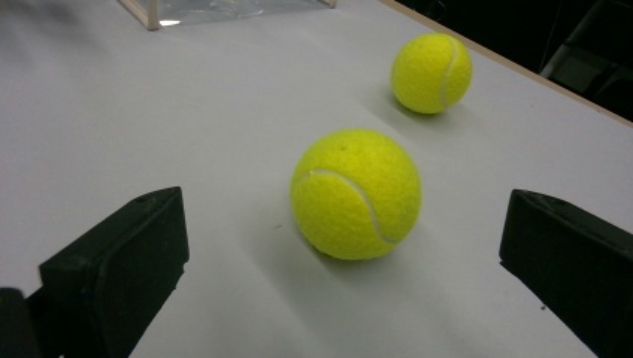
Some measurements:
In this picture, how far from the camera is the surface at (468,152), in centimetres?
26.7 centimetres.
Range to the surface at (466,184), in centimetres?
24.1 centimetres.
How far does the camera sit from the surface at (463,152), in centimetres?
26.6 centimetres.
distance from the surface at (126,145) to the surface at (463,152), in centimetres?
25.1 centimetres.
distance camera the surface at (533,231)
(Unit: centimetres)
7.9 centimetres.
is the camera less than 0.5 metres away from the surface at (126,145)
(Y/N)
Y.
